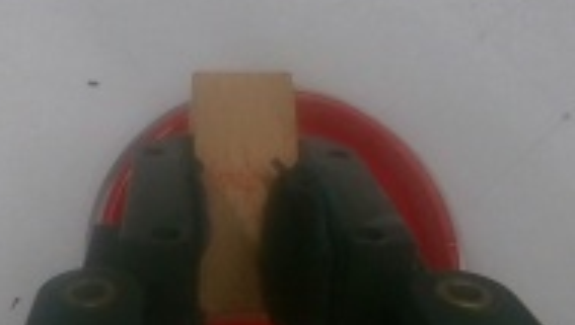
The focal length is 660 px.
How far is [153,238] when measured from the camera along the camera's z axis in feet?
0.251

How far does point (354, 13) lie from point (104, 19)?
6.6 cm

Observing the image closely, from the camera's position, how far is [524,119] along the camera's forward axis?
0.582 ft

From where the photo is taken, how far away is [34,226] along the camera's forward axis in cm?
14.5

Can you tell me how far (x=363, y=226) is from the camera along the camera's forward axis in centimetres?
8.2

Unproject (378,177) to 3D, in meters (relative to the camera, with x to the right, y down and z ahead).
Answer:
(0.019, 0.003, 0.150)

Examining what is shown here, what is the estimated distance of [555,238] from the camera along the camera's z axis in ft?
0.547

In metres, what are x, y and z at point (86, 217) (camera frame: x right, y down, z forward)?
(-0.047, 0.013, 0.148)

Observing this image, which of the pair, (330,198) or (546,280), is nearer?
(330,198)

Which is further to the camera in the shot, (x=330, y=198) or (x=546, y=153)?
(x=546, y=153)

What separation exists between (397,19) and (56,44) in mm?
90

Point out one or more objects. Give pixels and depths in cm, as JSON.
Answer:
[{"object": "small tan wooden block", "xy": [241, 153], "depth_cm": 10.1}]

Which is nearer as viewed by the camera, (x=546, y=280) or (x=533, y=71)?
(x=546, y=280)

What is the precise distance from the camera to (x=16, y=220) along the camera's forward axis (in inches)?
5.71

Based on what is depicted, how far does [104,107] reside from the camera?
159 mm

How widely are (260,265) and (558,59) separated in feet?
0.403

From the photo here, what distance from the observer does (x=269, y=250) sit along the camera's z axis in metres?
0.098

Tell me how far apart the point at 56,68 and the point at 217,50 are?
0.041 meters
